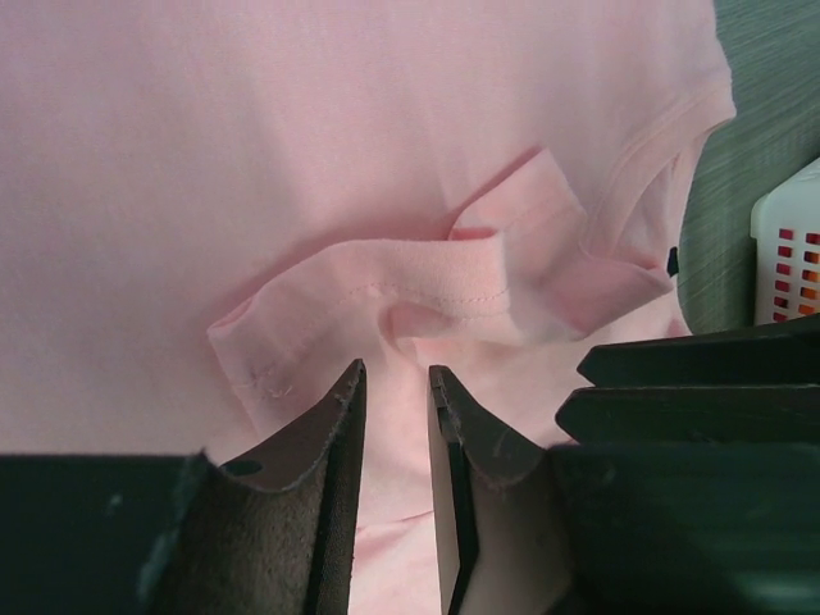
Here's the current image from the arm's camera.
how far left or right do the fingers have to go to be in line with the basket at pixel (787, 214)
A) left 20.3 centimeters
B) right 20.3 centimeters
B)
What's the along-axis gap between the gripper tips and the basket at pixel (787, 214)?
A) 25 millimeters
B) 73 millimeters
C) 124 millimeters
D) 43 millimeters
C)
